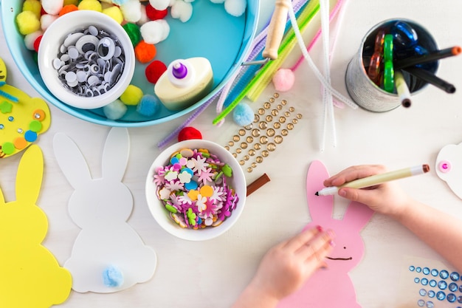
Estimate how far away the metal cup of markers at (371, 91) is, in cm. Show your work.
Edge pixels: (347, 64), (439, 64)
Real span ≈ 11.7 cm
Span in pixels = 439 - 347 = 92 px
Focal length ≈ 380 px
Distance from the camera = focal length * real span / span in pixels = 380 * 11.7 / 92 = 48.3 cm
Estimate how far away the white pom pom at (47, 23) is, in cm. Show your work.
Edge pixels: (56, 15), (42, 30)
Real span ≈ 2.8 cm
Span in pixels = sqrt((56 - 42)^2 + (30 - 15)^2) = 21 px
Distance from the camera = focal length * real span / span in pixels = 380 * 2.8 / 21 = 50.7 cm
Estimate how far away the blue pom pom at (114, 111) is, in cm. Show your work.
Edge pixels: (105, 116), (125, 105)
Real span ≈ 3.2 cm
Span in pixels = sqrt((125 - 105)^2 + (116 - 105)^2) = 23 px
Distance from the camera = focal length * real span / span in pixels = 380 * 3.2 / 23 = 52.9 cm
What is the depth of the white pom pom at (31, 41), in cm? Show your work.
Edge pixels: (40, 30), (29, 50)
Real span ≈ 3.1 cm
Span in pixels = sqrt((40 - 29)^2 + (50 - 30)^2) = 23 px
Distance from the camera = focal length * real span / span in pixels = 380 * 3.1 / 23 = 51.2 cm
